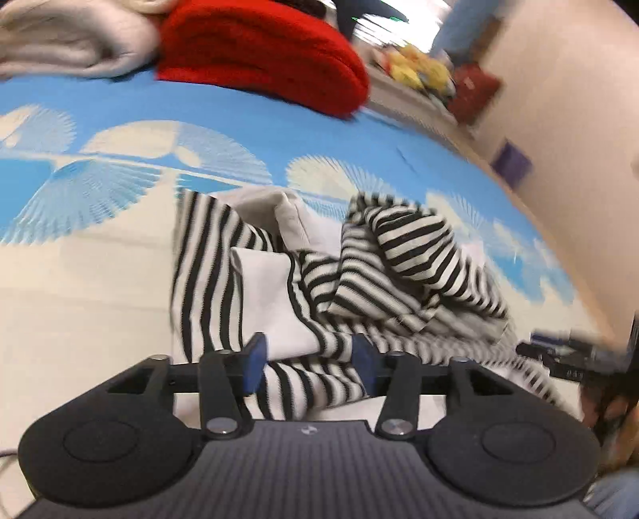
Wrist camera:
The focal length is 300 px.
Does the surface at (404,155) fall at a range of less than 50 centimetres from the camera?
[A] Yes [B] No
B
